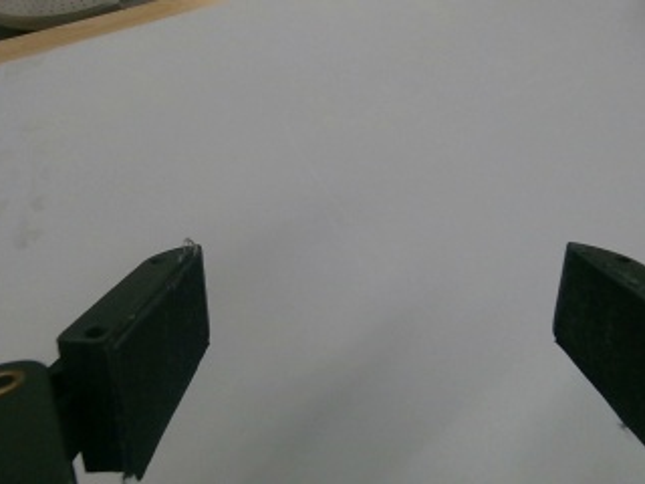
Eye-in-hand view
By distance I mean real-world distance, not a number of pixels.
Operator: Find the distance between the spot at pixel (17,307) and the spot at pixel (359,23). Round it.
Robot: Straight line: 29 centimeters.
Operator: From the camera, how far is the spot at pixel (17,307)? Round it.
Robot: The spot at pixel (17,307) sits about 18 centimeters away.
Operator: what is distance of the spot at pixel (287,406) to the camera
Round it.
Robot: Somewhere near 15 centimeters.
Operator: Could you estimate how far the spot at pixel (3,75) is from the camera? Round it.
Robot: Roughly 30 centimeters.
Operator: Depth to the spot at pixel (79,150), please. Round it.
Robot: I'd estimate 25 centimeters.
